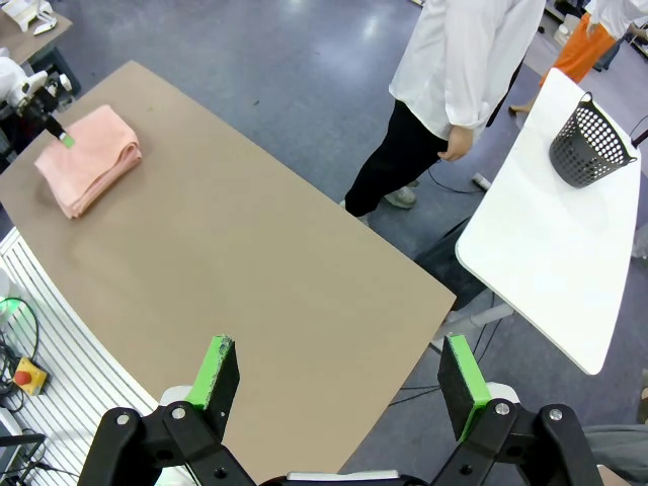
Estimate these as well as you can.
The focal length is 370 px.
From the viewpoint of this shot, is the spot at [24, 219] under 170 cm away?
yes
How far does the spot at [172, 31] lie from the point of view of this shot? In centimetres, please. Roughly is fine. Reply in plain English.
The camera is separated from the spot at [172, 31] by 222 cm.
For this image, is the spot at [352, 408] less than 200 cm away from the camera?
yes
How far does the camera sit from the spot at [497, 337]? In centimetres, please. Roughly is fine. Reply in plain English.
In this image, the depth of the spot at [497, 337] is roughly 172 cm.
Which lies at a shorter distance from the camera: the spot at [46, 317] or the spot at [443, 228]? Reply in plain English.
Comparing the spot at [46, 317] with the spot at [443, 228], the nearer to the camera is the spot at [46, 317].
What is the depth value of the spot at [142, 292]? In centimetres, please. Roughly is fine. Reply in plain English.
The distance between the lens and the spot at [142, 292] is 72 cm.
